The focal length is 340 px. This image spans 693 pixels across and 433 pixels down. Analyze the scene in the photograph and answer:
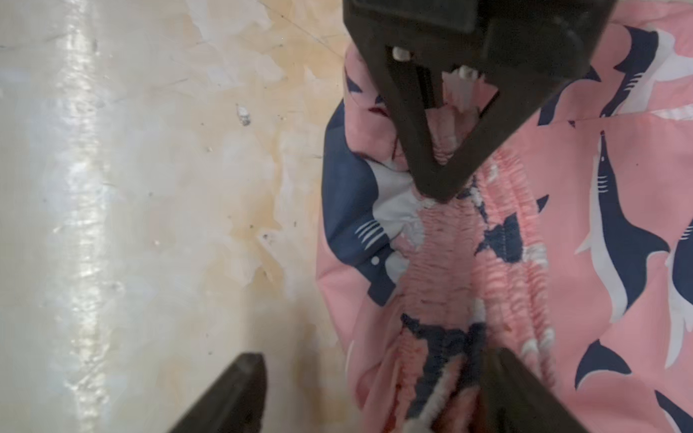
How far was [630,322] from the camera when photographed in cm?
18.6

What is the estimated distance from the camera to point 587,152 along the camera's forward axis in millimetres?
187

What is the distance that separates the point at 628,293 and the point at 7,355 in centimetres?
28.5

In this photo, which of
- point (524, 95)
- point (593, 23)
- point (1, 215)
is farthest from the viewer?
point (1, 215)

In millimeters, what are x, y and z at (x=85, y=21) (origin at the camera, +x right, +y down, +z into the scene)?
(-101, -71, 132)

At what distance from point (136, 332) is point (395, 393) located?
0.332ft

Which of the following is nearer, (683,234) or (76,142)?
(76,142)

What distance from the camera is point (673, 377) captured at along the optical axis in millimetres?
190

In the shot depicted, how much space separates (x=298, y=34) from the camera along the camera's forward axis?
15.5 centimetres

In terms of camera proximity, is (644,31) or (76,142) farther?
(644,31)

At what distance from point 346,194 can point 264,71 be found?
0.066 meters

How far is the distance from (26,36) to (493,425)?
197mm

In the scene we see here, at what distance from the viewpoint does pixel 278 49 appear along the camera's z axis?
153 millimetres

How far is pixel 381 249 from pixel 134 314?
9.9 cm

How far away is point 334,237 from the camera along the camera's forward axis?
14.4 centimetres

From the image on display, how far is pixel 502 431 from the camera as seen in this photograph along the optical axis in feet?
0.284

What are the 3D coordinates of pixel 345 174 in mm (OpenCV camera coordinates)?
(0, -17, 140)

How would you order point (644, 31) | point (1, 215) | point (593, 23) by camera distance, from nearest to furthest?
point (593, 23)
point (1, 215)
point (644, 31)

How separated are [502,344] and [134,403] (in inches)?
5.45

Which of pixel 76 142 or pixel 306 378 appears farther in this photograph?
pixel 306 378

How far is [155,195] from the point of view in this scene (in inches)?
5.53

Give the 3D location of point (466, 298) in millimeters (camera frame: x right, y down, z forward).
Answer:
(44, 27, 122)

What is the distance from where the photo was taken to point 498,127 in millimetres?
98
